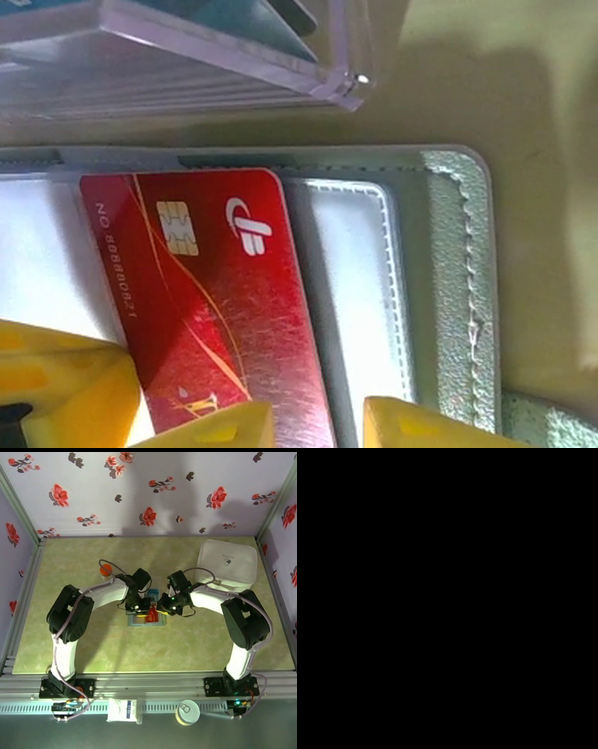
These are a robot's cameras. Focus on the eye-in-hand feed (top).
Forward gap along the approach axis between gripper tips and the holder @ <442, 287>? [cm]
Still 0.9cm.
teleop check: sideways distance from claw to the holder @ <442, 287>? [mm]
19mm right to line up with the holder @ <442, 287>.
